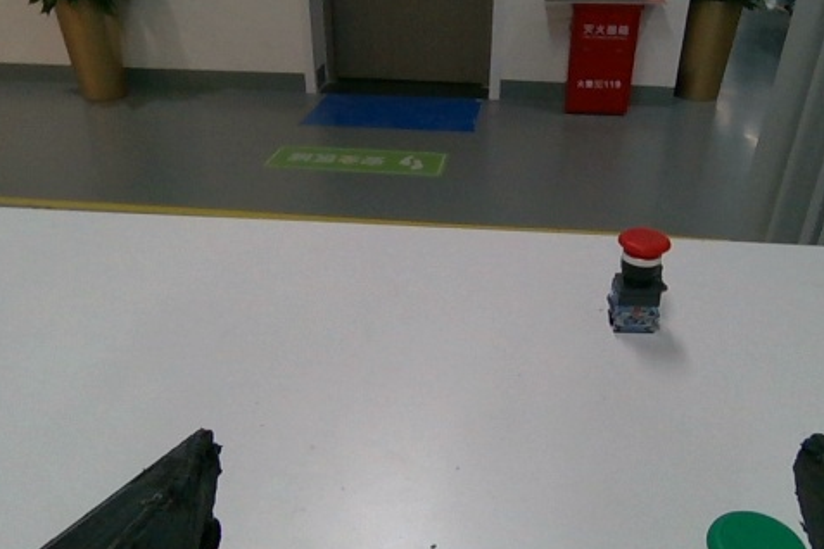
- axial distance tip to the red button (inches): 14.6
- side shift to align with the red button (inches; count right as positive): 5.4
